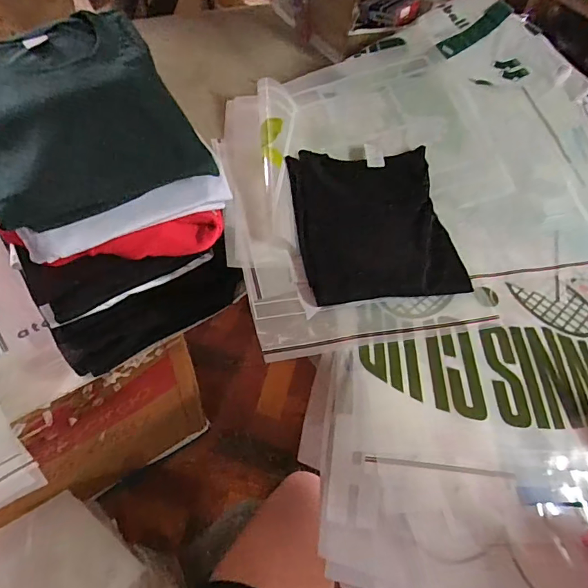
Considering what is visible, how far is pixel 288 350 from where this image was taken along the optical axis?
1.460ft

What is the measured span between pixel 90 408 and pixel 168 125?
0.448m

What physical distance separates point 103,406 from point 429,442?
0.531 metres

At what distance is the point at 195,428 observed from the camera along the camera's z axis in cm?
105.7

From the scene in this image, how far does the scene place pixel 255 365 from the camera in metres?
1.215

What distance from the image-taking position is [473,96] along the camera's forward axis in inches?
26.36

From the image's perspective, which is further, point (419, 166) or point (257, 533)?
point (419, 166)

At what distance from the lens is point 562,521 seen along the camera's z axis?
0.382 meters

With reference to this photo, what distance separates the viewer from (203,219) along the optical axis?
482 mm

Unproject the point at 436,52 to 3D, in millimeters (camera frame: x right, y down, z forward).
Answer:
(233, -396, 703)

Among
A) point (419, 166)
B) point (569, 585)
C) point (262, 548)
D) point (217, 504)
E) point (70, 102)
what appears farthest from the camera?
point (217, 504)

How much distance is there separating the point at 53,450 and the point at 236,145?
566 millimetres

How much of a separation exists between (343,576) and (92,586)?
25.16 inches

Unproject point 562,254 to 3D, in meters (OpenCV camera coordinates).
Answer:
(0.369, -0.055, 0.590)

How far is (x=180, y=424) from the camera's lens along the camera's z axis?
99.4 centimetres

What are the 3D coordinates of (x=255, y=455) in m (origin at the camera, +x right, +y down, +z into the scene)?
(-0.099, 0.410, 1.093)

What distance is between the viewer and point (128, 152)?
0.443 m

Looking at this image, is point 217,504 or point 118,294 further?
point 217,504

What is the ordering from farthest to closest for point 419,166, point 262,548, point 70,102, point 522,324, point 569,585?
point 419,166 > point 262,548 > point 522,324 > point 70,102 > point 569,585

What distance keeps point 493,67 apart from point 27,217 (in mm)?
747

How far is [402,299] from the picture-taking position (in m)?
0.508

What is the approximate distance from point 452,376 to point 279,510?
0.308m

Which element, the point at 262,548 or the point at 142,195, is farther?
the point at 262,548
